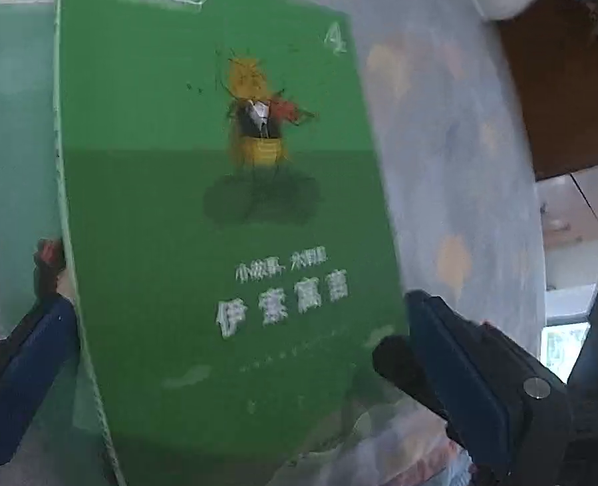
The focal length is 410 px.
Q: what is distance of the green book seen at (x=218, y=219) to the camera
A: about 155 mm
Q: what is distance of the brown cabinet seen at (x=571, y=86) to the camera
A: about 530 mm
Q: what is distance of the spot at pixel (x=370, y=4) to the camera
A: about 274 mm
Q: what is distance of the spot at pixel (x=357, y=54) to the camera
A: about 246 mm
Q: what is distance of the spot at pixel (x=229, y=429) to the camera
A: about 148 mm
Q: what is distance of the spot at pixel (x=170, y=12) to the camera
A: about 142 mm
